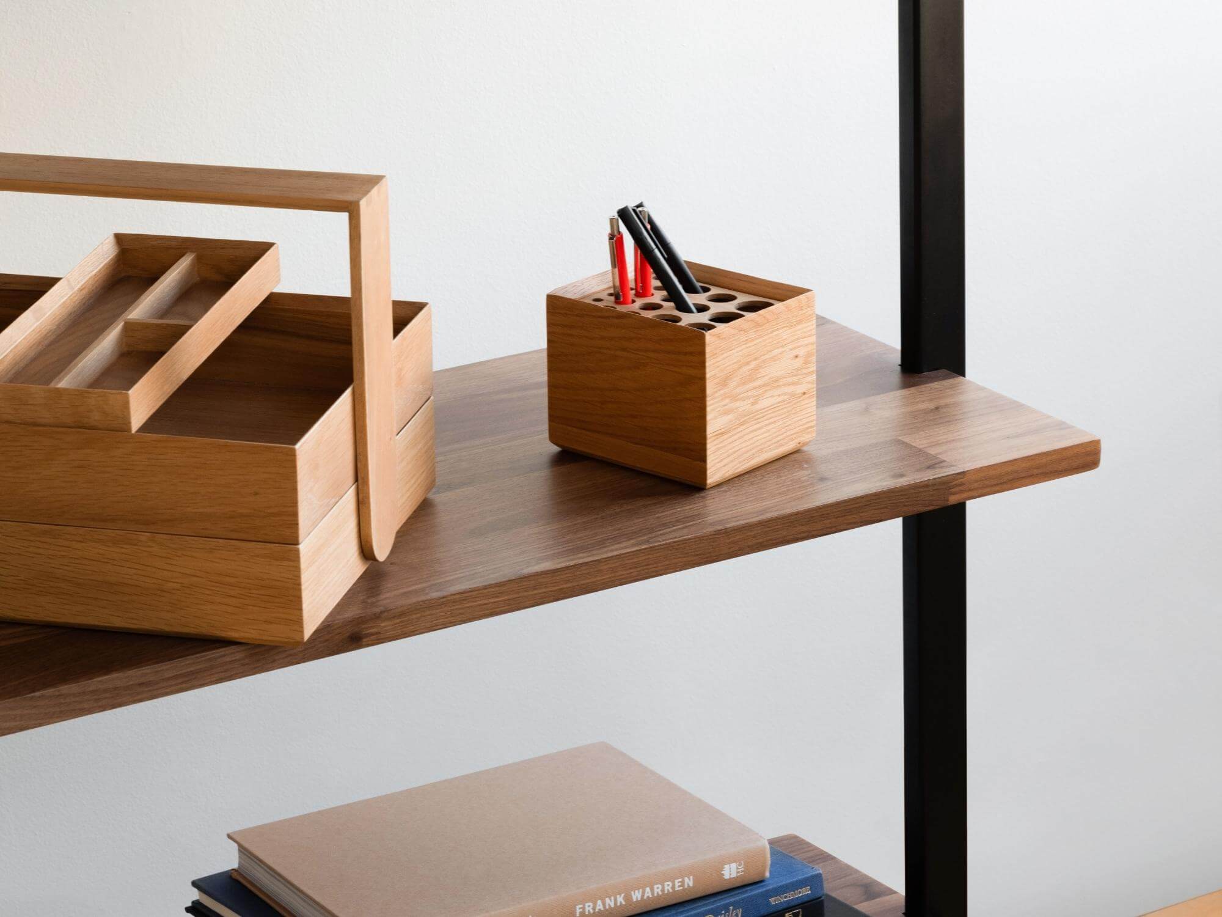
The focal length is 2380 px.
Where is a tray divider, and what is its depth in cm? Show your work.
Pixel: (116, 330)
Endpoints: (61, 387), (194, 260)
Apparent size = sqrt((194 - 61)^2 + (387 - 260)^2) = 184 px
True size ≈ 9.3 cm
Distance = focal length * true size / apparent size = 2380 * 9.3 / 184 = 120.3 cm
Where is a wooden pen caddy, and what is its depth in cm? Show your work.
Pixel: (682, 374)
Endpoints: (547, 374), (814, 374)
Apparent size = 814 - 547 = 267 px
True size ≈ 14.8 cm
Distance = focal length * true size / apparent size = 2380 * 14.8 / 267 = 131.9 cm
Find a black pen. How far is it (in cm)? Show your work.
Pixel: (655, 258)
Endpoints: (621, 206), (689, 312)
Apparent size = sqrt((689 - 621)^2 + (312 - 206)^2) = 126 px
True size ≈ 7.1 cm
Distance = focal length * true size / apparent size = 2380 * 7.1 / 126 = 134.1 cm
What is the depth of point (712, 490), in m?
1.305
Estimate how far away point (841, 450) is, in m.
1.358
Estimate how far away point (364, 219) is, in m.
1.153
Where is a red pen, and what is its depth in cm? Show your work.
Pixel: (619, 265)
Endpoints: (613, 216), (623, 304)
Apparent size = sqrt((623 - 613)^2 + (304 - 216)^2) = 89 px
True size ≈ 5.0 cm
Distance = focal length * true size / apparent size = 2380 * 5.0 / 89 = 133.7 cm
